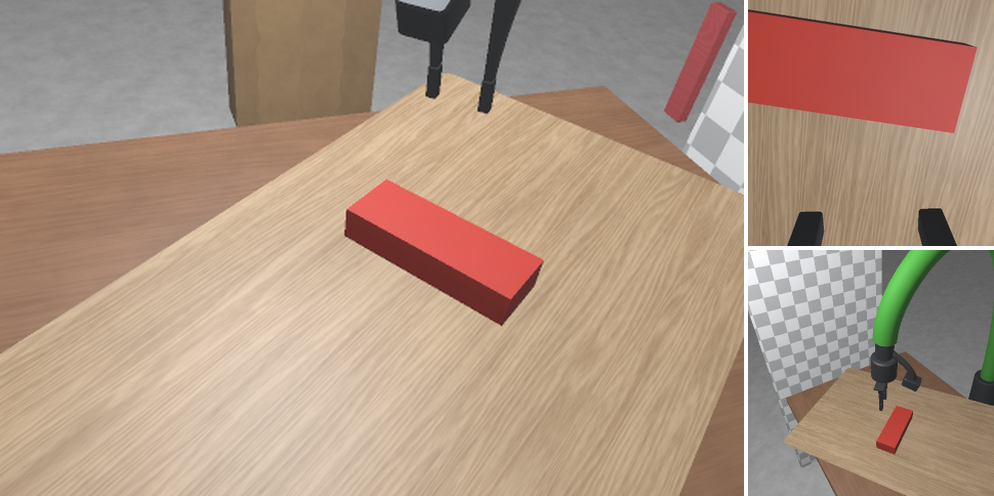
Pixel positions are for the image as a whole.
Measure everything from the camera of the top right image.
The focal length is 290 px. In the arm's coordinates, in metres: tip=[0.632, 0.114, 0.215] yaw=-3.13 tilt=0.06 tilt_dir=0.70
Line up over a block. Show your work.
Block: pixel (844, 70)
Where the gripper would land: (876, 110)
Offset right in the image ≈ -0.019 m
Offset up in the image ≈ 0.034 m
Image right, in the arm's axes = (cos(yaw), sin(yaw)) = (cos(-3.13), sin(-3.13)) = (-1.000, -0.012)
Image up, in the arm's axes = (-sin(yaw), cos(yaw)) = (0.012, -1.000)
Move = offset right * image right + offset up * image up = -0.019 * (-1.000, -0.012) + 0.034 * (0.012, -1.000) = (0.019, -0.034) m
New position = tip + move = (0.632, 0.114) + (0.019, -0.034) = (0.651, 0.080) m
Distance to move = sqrt(0.019^2 + (-0.034)^2) = 0.039 m
Already lined up (within 0.02 m)? 0.039 >= 0.02, so no
